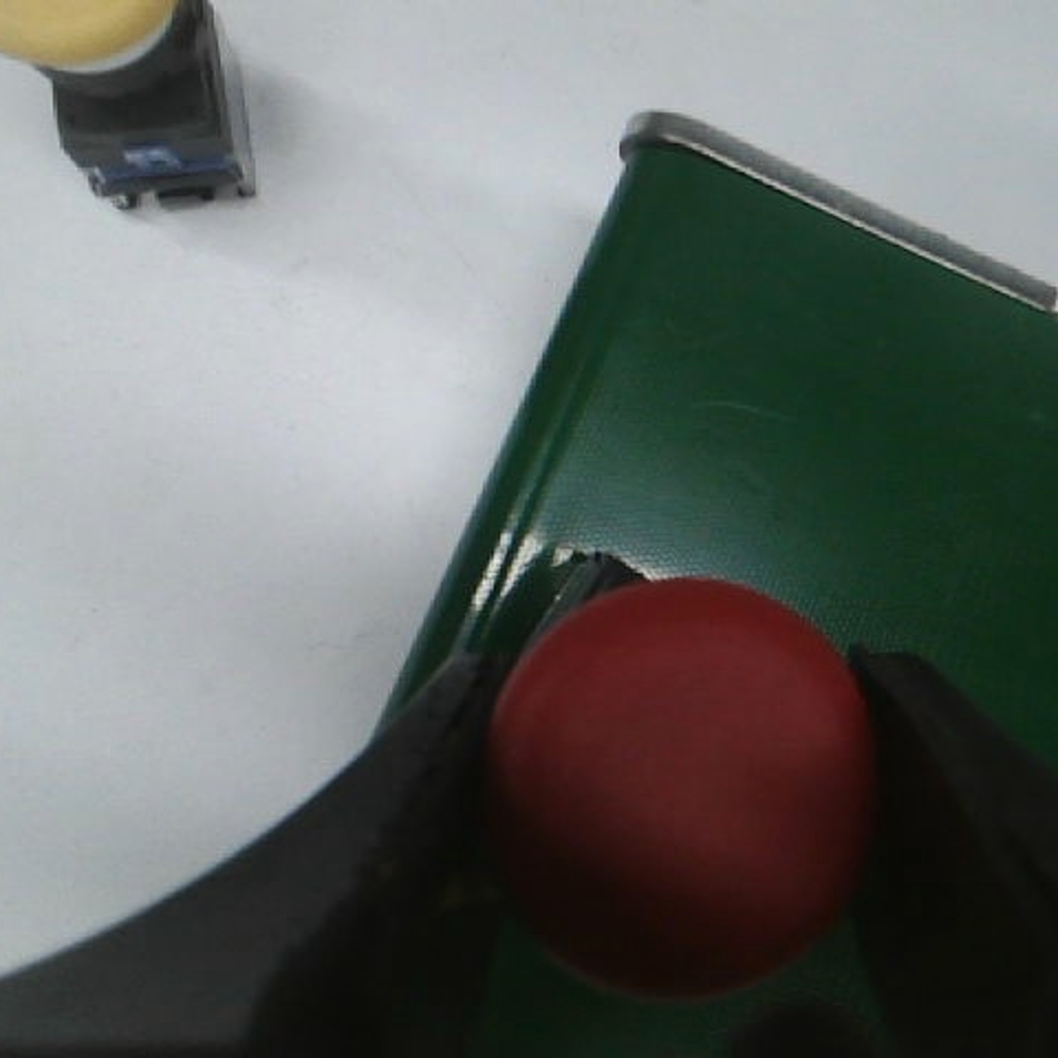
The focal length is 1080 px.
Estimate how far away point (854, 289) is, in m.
0.19
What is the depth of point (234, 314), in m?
0.24
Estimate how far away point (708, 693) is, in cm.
10.5
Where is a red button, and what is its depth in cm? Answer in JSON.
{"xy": [682, 792], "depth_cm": 10.1}
